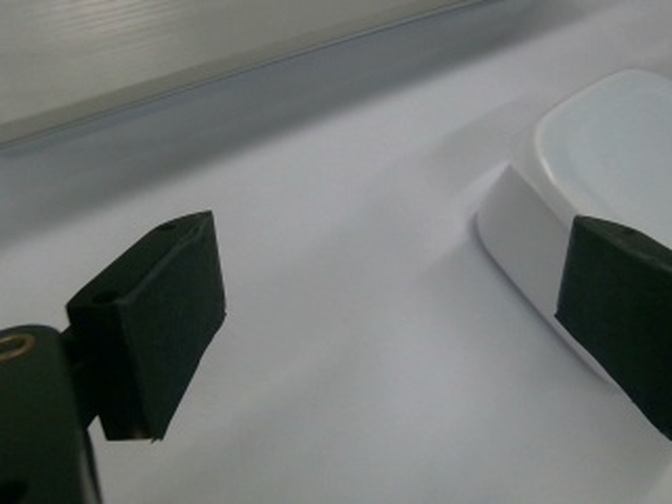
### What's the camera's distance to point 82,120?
0.208 m.

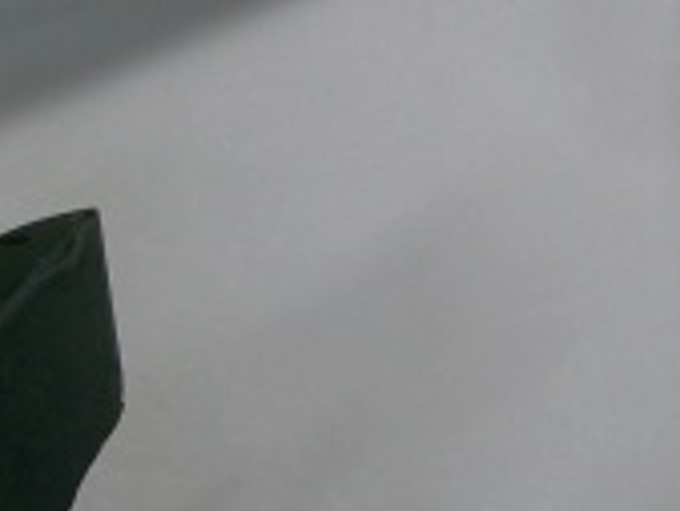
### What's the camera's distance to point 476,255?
0.188 m.

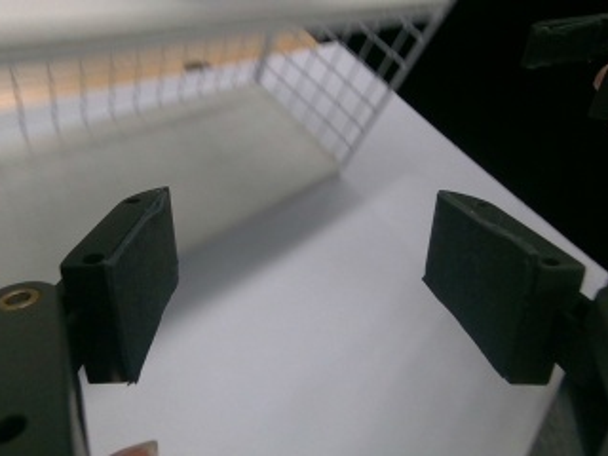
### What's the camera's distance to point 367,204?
0.458 m.

